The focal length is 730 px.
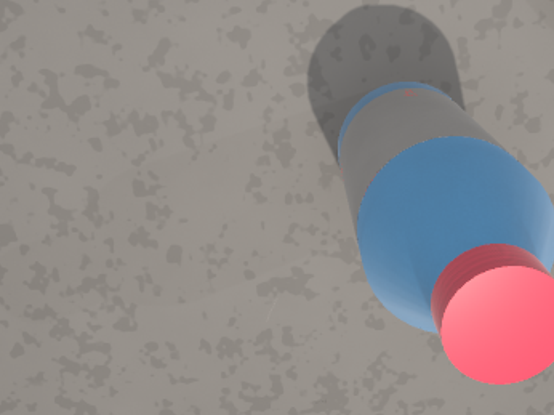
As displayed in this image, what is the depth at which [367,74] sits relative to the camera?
0.299 m

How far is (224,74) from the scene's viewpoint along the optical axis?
0.300 metres

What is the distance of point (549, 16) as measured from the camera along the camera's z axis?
0.949 ft

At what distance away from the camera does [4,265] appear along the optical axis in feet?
1.082

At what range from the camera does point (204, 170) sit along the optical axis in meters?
0.314

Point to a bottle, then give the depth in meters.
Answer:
(453, 233), 0.179 meters

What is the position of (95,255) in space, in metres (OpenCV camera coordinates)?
(-0.078, 0.021, 0.328)

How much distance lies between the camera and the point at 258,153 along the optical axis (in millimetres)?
311

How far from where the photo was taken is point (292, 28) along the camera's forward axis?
293mm

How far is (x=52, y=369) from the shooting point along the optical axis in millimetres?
347
